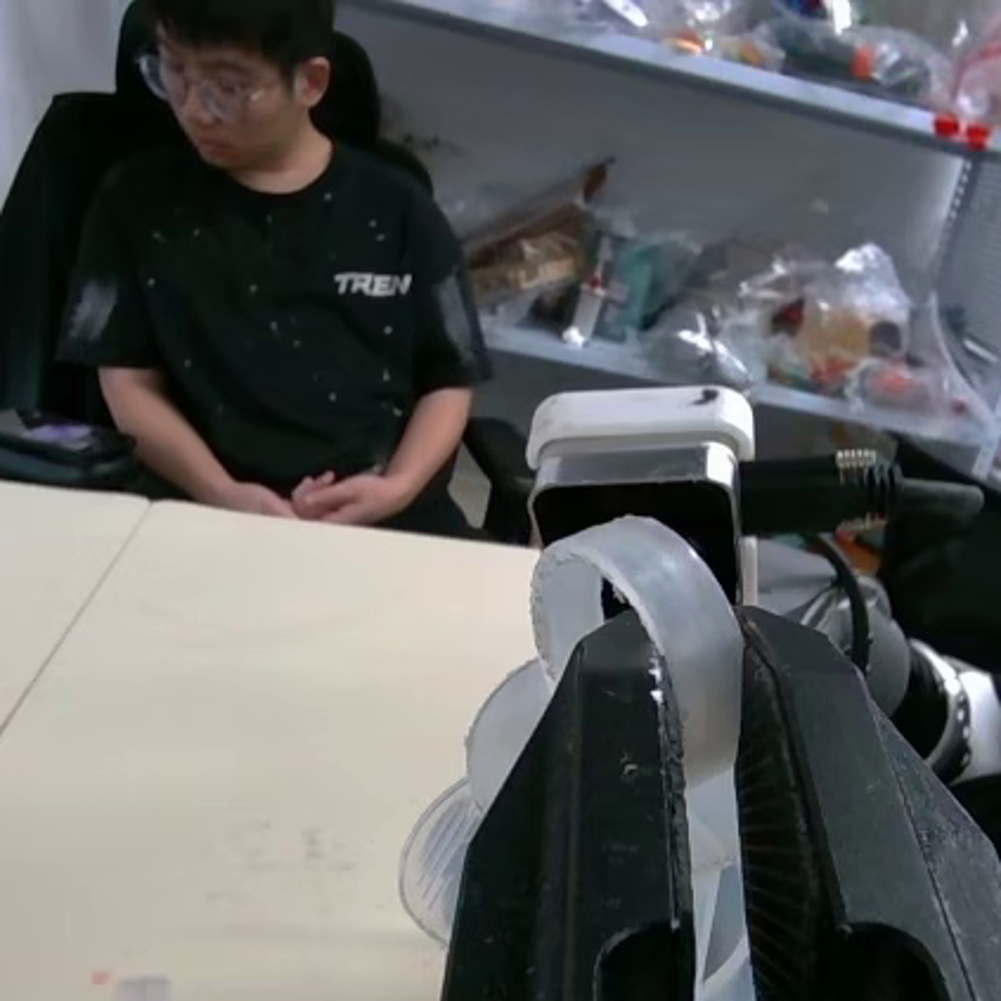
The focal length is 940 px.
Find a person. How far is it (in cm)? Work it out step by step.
Pixel: (296, 311)
Opposite edges: (82, 236), (464, 276)
Size in pixels = sqrt((464 - 82)^2 + (276 - 236)^2) = 384 px
Physical size ≈ 41.3 cm
Depth = focal length * physical size / size in pixels = 940 * 41.3 / 384 = 101.1 cm
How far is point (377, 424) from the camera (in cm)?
107.9
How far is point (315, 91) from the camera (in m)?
1.009
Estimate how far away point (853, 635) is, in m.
0.292
